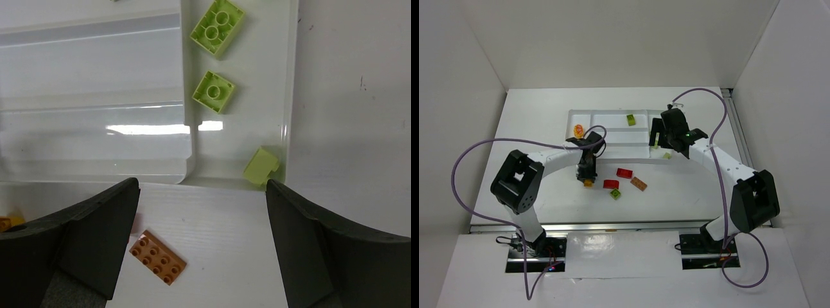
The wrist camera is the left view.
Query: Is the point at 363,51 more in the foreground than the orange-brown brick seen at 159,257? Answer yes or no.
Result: Yes.
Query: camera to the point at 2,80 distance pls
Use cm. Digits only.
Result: 30.8
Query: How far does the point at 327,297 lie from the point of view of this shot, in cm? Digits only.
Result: 7.3
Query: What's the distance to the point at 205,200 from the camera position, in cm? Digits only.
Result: 28.2
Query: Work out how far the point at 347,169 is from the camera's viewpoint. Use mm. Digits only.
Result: 251
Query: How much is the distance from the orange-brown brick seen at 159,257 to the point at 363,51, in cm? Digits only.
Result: 30.5
